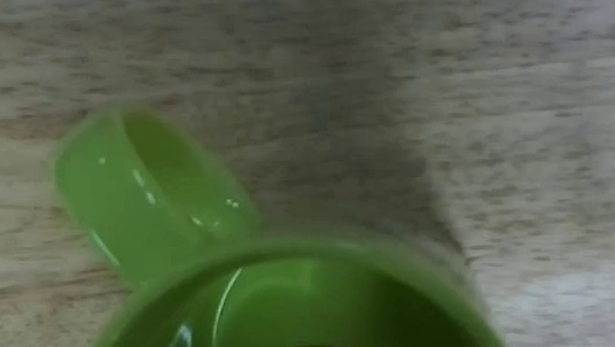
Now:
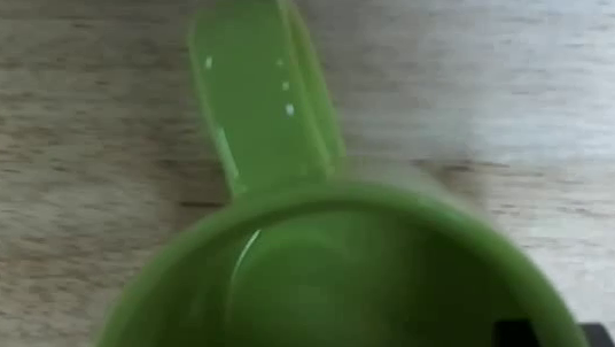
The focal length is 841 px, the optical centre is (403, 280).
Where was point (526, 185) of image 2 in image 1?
out of view
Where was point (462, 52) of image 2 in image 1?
out of view
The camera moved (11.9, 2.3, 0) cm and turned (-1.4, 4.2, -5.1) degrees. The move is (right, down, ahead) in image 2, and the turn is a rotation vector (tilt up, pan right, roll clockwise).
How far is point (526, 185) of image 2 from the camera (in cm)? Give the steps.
Same point in image 1: out of view, so can't triangulate
Depth ≈ 24.5 cm
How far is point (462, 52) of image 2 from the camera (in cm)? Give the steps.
Same point in image 1: out of view, so can't triangulate
Depth ≈ 23.7 cm
